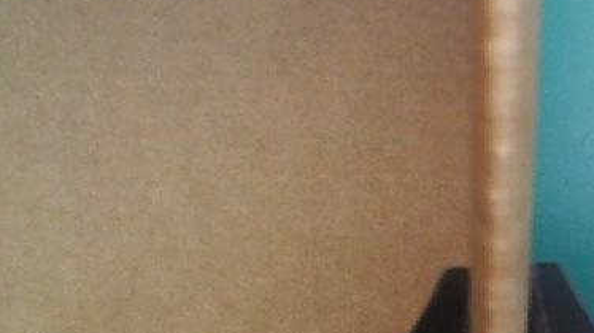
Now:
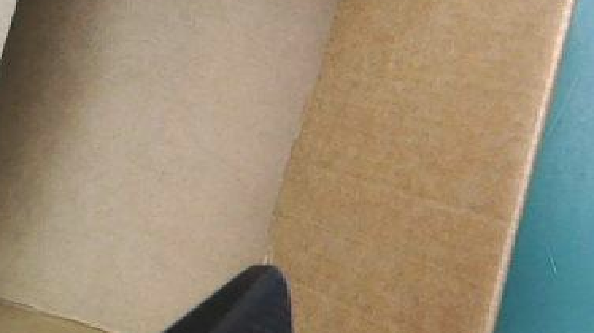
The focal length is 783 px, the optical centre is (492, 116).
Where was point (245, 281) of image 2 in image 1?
on the gripper
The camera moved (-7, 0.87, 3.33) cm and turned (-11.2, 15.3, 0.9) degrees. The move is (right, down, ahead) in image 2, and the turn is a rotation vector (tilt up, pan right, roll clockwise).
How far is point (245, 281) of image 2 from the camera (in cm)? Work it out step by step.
Same point in image 1: it moves with the camera, so can't triangulate
Depth by eye ~ 11.1 cm
